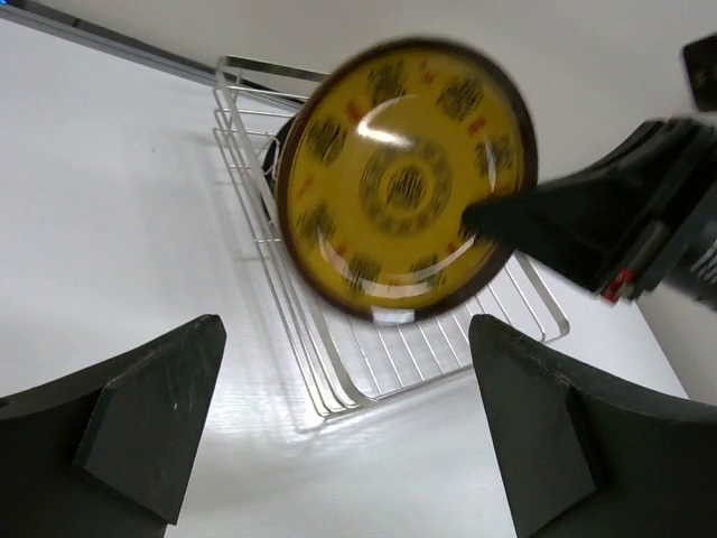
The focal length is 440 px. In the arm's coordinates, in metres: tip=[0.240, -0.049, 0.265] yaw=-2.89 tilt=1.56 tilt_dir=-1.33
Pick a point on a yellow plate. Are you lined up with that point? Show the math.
Yellow plate: pixel (417, 131)
Going straight down, the gripper lands at: (198, 488)
Gap right in the image ≈ 0.046 m
Gap up in the image ≈ 0.145 m
Image right, in the arm's axes = (cos(yaw), sin(yaw)) = (cos(-2.89), sin(-2.89)) = (-0.969, -0.249)
Image up, in the arm's axes = (-sin(yaw), cos(yaw)) = (0.249, -0.969)
Move = gap right · image right + gap up · image up = 0.046 · (-0.969, -0.249) + 0.145 · (0.249, -0.969) = (-0.008, -0.152) m
Goal = tip + move = (0.240, -0.049) + (-0.008, -0.152) = (0.232, -0.201) m
Distance to move = √((-0.008)² + (-0.152)²) = 0.152 m
Lined up (within 0.02 m)? 0.152 ≥ 0.02, so no
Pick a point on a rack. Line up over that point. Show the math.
Rack: pixel (356, 364)
Going straight down, the gripper lands at: (198, 488)
Gap right in the image ≈ 0.136 m
Gap up in the image ≈ 0.136 m
Image right, in the arm's axes = (cos(yaw), sin(yaw)) = (cos(-2.89), sin(-2.89)) = (-0.969, -0.249)
Image up, in the arm's axes = (-sin(yaw), cos(yaw)) = (0.249, -0.969)
Move = gap right · image right + gap up · image up = 0.136 · (-0.969, -0.249) + 0.136 · (0.249, -0.969) = (-0.098, -0.166) m
Goal = tip + move = (0.240, -0.049) + (-0.098, -0.166) = (0.142, -0.215) m
Distance to move = √((-0.098)² + (-0.166)²) = 0.193 m
Lined up to begin with (within 0.02 m)? 0.193 ≥ 0.02, so no
